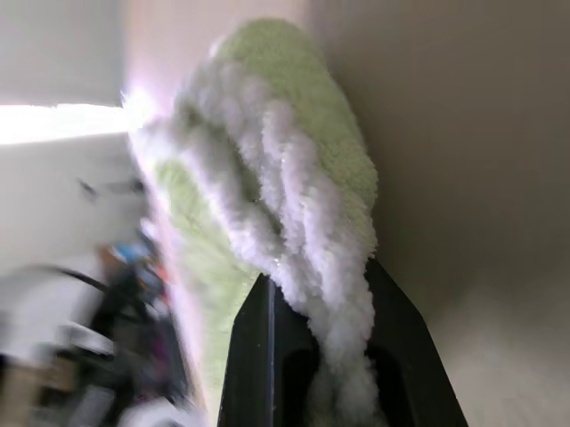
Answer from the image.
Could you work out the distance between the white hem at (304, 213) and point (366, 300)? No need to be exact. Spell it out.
two centimetres
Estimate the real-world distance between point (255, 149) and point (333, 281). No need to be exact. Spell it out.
three centimetres
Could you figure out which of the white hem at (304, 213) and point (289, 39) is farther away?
point (289, 39)
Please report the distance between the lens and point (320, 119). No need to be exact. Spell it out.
seven centimetres
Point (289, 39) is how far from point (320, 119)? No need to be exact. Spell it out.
three centimetres
